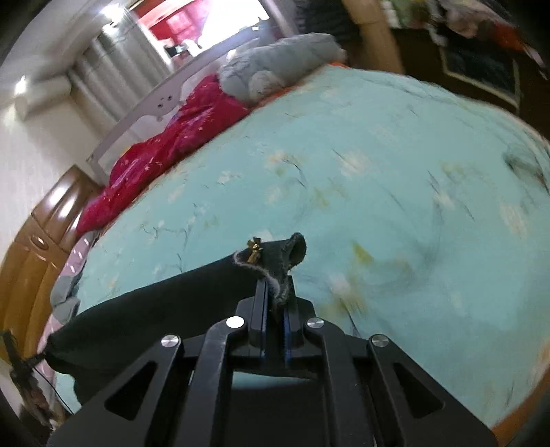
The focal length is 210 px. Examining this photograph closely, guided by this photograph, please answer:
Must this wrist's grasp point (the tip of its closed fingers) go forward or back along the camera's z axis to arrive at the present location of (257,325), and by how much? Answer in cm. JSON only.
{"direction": "back", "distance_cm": 5.6}

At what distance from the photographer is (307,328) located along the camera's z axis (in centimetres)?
7.3

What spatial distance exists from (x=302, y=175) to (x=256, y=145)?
259 mm

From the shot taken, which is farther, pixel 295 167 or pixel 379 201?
pixel 295 167

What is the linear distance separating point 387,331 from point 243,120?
34.40 inches

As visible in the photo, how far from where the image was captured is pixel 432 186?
0.203 meters

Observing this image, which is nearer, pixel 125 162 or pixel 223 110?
pixel 223 110

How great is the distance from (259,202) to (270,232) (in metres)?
0.088

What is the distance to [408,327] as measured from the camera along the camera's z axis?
14.2 centimetres

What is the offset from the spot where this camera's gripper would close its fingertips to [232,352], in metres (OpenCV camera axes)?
(-0.016, 0.008, -0.064)

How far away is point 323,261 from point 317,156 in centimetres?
22.5

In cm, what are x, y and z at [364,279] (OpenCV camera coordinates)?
(9.1, 5.1, 19.5)

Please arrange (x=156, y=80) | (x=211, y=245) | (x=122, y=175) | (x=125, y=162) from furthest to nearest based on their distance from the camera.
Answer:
(x=156, y=80) → (x=125, y=162) → (x=122, y=175) → (x=211, y=245)

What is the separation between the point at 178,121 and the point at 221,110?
0.434 m

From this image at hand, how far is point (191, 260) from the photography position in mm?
377

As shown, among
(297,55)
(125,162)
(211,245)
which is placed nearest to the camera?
(211,245)

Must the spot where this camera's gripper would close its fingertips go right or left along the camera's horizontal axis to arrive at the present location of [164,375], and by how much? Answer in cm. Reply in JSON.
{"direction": "left", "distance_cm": 3.5}

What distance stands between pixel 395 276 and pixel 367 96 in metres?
0.472

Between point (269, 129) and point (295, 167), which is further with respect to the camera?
point (269, 129)

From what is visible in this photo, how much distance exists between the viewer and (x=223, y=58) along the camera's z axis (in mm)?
1252

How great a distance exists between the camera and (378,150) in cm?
29.4

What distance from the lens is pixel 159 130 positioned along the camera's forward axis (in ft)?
5.011

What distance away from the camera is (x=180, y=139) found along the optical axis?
0.861m

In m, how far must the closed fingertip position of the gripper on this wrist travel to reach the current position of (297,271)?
0.117

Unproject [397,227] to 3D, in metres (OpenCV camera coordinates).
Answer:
(0.137, 0.000, 0.207)

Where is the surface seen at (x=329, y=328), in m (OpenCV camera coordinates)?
(0.021, 0.038, 0.072)

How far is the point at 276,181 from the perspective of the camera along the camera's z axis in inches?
15.43
